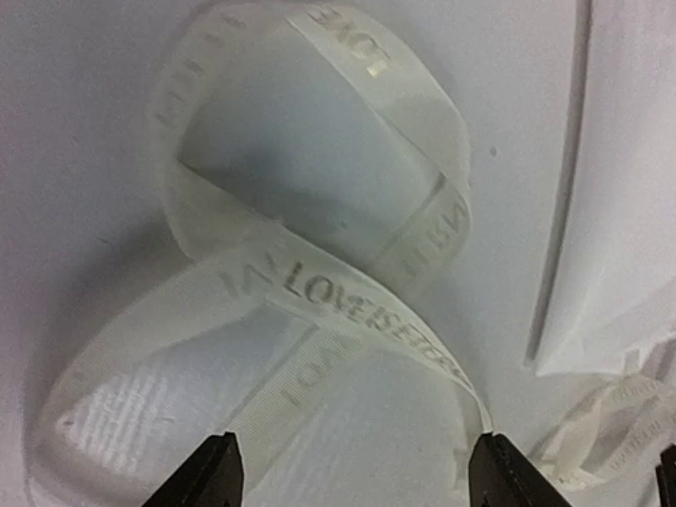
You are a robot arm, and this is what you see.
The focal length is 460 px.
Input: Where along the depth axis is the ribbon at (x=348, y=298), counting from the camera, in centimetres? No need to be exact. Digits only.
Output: 16
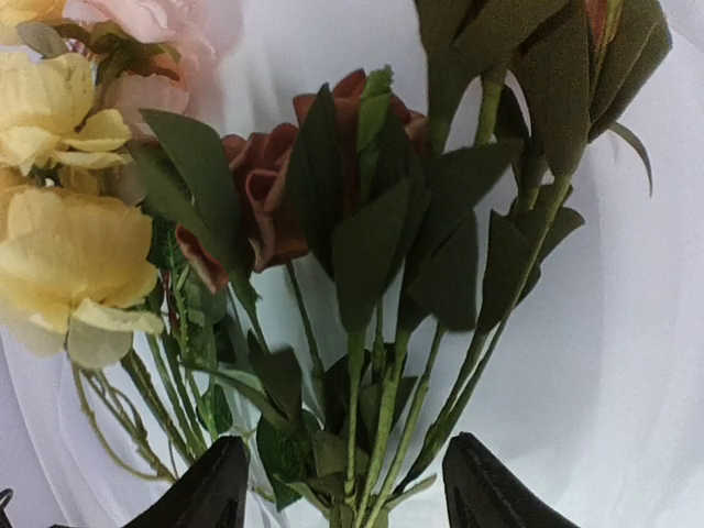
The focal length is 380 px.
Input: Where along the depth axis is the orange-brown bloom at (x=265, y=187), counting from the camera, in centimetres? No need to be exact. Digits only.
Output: 10
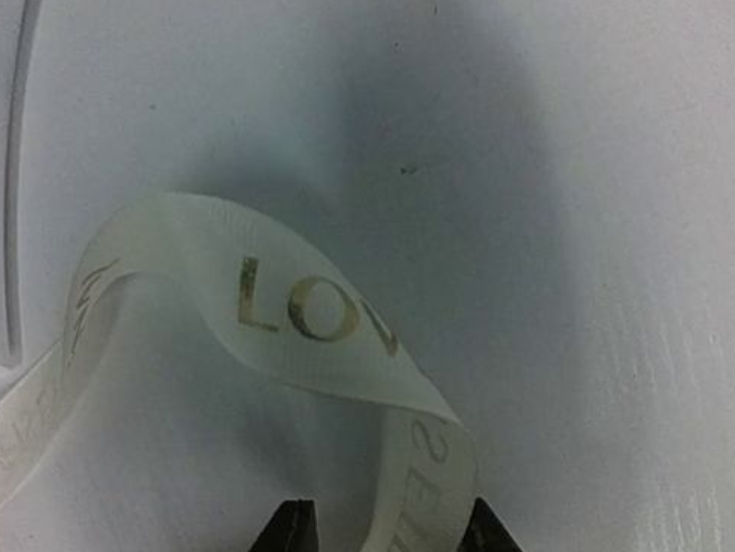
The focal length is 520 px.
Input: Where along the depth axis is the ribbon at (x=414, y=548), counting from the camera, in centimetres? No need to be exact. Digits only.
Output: 10
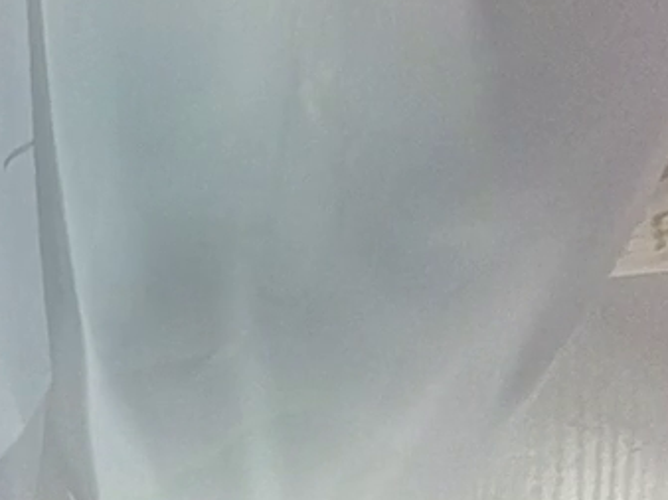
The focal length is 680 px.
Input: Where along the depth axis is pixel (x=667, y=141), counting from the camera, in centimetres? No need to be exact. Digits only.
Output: 13
